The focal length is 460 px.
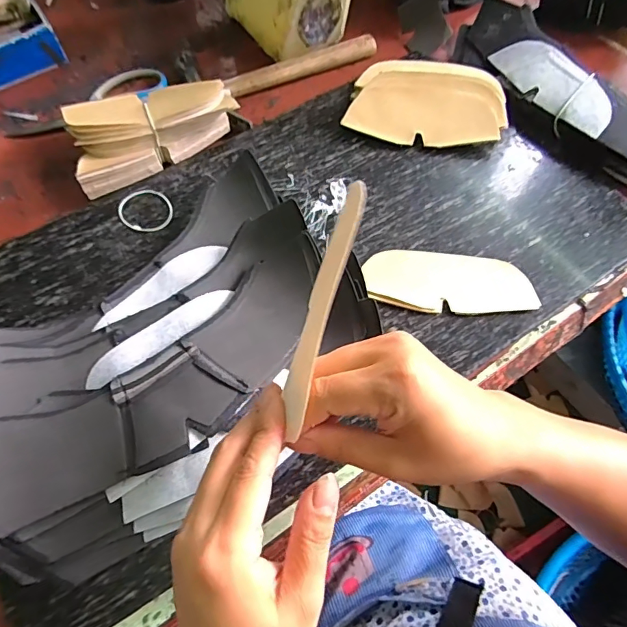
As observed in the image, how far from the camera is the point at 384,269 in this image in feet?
1.447

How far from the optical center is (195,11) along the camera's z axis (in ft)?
1.990

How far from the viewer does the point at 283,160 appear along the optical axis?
504mm

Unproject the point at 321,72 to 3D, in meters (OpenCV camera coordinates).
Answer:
(0.010, -0.301, 0.575)

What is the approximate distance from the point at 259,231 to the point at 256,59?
1.072 feet

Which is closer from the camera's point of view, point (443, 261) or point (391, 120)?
point (443, 261)

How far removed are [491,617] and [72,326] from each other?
1.397 feet

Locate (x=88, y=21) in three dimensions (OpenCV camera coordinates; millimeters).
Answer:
(-292, -378, 597)

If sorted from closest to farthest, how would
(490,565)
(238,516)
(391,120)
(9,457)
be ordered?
1. (238,516)
2. (9,457)
3. (490,565)
4. (391,120)

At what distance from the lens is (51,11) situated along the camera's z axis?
23.87 inches

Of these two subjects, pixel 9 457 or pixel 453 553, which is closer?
pixel 9 457

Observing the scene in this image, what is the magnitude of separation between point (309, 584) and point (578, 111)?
20.85 inches

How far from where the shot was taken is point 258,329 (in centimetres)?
37.3

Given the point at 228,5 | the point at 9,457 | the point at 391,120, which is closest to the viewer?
the point at 9,457

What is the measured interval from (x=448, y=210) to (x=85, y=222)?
1.216 ft

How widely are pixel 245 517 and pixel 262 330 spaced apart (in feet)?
0.591

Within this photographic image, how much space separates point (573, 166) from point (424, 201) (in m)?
0.182

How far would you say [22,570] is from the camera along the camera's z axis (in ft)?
1.042

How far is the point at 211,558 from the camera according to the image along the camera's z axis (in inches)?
7.81

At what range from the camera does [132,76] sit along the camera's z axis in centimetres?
55.9

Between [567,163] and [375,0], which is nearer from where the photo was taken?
[567,163]

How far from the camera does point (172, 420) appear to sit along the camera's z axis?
13.29 inches

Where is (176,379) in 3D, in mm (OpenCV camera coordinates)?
(-105, 51, 353)
